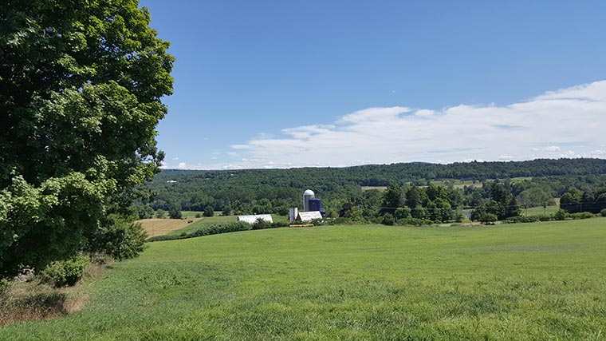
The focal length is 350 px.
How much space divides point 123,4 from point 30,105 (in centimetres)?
579

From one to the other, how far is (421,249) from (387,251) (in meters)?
4.55

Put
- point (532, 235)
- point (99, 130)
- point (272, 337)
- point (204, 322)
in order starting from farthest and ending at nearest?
point (532, 235) > point (99, 130) > point (204, 322) > point (272, 337)

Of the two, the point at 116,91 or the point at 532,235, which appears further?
the point at 532,235

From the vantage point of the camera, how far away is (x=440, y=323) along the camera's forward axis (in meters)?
7.82

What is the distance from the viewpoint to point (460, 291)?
12.8m

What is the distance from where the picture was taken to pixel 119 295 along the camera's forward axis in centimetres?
1711

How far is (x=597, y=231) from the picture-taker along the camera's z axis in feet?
184

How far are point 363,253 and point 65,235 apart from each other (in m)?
36.1

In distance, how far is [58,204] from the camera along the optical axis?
32.0 feet

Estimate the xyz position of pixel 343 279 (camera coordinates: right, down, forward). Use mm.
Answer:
(2285, 6154, 19719)

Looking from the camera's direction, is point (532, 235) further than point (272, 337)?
Yes

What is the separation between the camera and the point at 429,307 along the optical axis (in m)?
9.82

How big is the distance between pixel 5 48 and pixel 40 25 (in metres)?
1.14

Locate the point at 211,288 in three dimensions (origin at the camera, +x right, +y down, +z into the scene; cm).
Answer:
(-500, 646, 1903)

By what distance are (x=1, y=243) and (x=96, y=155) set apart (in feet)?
11.3

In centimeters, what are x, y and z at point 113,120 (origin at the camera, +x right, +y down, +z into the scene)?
(-595, -155, 1092)

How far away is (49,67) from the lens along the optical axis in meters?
11.1

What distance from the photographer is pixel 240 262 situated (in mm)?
33750

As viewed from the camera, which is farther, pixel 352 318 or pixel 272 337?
pixel 352 318

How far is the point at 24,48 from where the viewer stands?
921cm

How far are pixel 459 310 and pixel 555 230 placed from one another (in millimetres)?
68607

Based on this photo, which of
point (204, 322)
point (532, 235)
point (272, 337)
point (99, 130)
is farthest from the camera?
point (532, 235)
